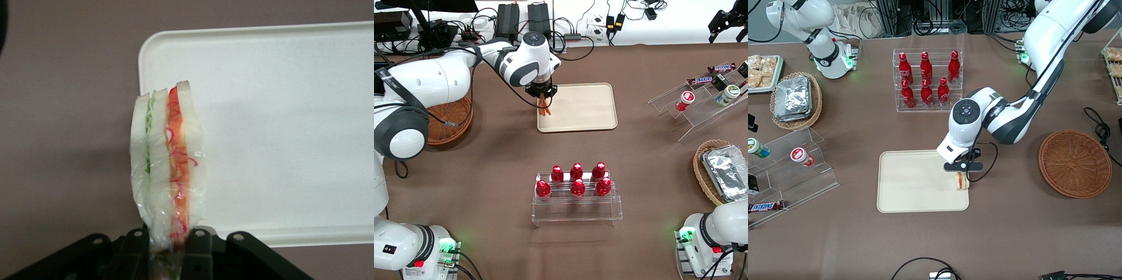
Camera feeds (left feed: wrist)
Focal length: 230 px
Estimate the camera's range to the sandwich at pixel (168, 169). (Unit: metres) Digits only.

0.134

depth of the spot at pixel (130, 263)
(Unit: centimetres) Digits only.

8.8

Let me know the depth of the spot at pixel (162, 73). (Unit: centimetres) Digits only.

27.4

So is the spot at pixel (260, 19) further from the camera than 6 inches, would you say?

yes

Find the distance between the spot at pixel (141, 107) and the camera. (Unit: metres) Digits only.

0.178

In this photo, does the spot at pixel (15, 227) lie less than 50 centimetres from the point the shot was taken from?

yes

